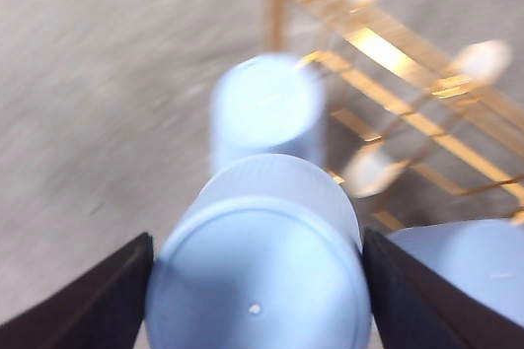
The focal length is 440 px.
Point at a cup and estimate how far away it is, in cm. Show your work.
Position in the image: (258, 293)
Opposite edges: (155, 265), (360, 265)
Size in pixels = 360 - 155 = 205 px
Actual size ~ 4.9 cm
Depth = focal length * actual size / size in pixels = 440 * 4.9 / 205 = 10.5 cm
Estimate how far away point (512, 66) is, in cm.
40.3
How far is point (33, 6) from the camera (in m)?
0.452
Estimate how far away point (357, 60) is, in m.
0.414
